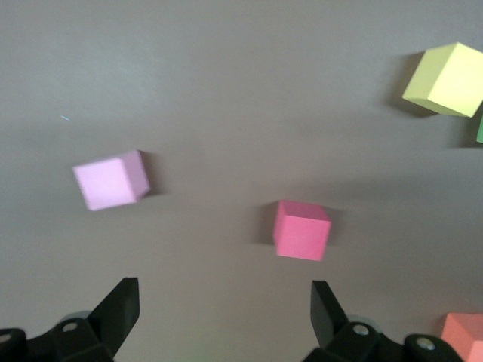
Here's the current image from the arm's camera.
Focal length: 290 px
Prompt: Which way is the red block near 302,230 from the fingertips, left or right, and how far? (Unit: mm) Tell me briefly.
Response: Just about 86 mm to the right.

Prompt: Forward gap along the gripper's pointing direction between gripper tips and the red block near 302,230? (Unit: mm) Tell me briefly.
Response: Roughly 219 mm.

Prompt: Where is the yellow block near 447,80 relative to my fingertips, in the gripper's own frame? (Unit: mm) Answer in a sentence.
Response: The gripper should go 238 mm to the right, 164 mm up and 176 mm forward.

